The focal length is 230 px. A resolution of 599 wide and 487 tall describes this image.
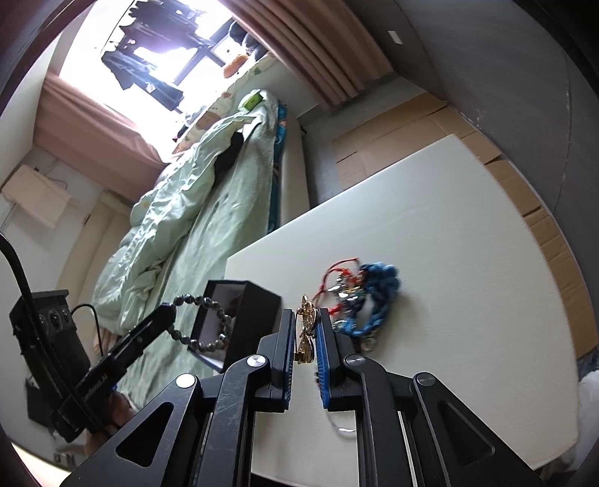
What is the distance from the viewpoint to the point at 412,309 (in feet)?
0.601

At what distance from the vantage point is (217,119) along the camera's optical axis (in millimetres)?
1453

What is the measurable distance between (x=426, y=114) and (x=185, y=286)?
123.1cm

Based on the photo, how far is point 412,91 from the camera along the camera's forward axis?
3.195 feet

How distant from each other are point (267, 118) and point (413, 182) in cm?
97.4

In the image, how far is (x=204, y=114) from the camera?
141.8 cm

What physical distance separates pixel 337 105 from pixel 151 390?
189.8 centimetres

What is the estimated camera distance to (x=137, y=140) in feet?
4.412

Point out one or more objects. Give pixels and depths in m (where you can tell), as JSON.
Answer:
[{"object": "bracelet", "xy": [204, 324]}, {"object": "white table", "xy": [449, 244], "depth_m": 0.181}, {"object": "box", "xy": [247, 318], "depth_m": 0.254}]

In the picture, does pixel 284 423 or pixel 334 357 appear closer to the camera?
pixel 334 357

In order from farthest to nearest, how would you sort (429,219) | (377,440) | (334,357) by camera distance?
(429,219), (334,357), (377,440)

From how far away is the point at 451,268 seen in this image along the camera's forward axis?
0.171 meters

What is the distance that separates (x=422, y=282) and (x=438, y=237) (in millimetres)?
47

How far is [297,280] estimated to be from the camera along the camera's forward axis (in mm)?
292

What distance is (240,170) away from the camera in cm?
67.3

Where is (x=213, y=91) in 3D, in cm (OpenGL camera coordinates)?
(-88.5, 166.1, -173.5)

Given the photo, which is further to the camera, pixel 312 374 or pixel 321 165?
pixel 321 165

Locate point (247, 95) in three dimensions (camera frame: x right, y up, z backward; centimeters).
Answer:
(-30.7, 92.0, -104.3)
